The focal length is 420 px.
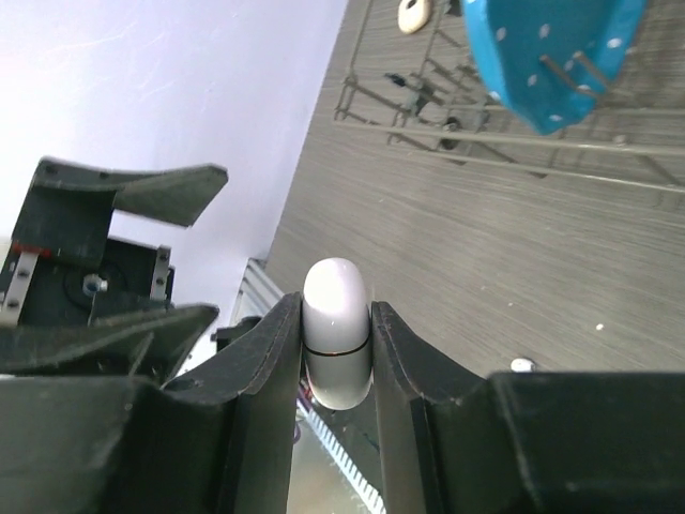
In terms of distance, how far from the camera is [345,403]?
141mm

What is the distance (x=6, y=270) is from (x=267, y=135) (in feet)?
1.992

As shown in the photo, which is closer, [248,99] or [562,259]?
[562,259]

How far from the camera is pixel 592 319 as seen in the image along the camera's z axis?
33.6 cm

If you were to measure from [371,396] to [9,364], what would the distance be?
1.280 ft

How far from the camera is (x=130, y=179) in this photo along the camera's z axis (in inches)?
10.65

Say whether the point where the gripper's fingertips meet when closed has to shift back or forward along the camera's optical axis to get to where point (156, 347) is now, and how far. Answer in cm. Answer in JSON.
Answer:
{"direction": "forward", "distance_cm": 9.0}

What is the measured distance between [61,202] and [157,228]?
0.513 meters

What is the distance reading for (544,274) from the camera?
373mm

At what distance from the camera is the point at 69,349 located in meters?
0.217

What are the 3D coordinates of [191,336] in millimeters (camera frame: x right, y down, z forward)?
(-86, 45, 235)

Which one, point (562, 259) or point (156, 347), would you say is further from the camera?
point (562, 259)

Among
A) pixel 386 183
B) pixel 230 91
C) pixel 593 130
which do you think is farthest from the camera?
pixel 230 91

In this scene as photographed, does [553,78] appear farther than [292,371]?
Yes

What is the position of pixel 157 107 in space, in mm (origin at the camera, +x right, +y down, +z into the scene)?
(-308, -246, 688)

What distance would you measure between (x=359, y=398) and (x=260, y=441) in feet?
0.237

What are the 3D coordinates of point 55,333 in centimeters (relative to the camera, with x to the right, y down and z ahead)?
(-15.4, 4.1, 22.1)

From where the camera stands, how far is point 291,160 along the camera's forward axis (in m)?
0.846

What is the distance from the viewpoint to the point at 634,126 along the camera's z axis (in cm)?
33.0

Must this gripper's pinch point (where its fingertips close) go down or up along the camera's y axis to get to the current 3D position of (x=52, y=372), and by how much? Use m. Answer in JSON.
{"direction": "down", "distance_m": 0.042}

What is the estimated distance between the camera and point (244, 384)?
0.072 metres

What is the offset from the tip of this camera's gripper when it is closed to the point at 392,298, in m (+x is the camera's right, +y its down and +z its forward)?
(0.063, 0.034, 0.375)

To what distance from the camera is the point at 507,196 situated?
41.5 cm

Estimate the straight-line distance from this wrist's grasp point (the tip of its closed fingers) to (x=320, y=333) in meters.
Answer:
0.021

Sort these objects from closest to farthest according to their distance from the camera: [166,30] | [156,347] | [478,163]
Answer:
[156,347] < [478,163] < [166,30]

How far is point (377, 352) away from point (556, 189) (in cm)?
33.0

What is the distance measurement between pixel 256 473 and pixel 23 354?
0.678 ft
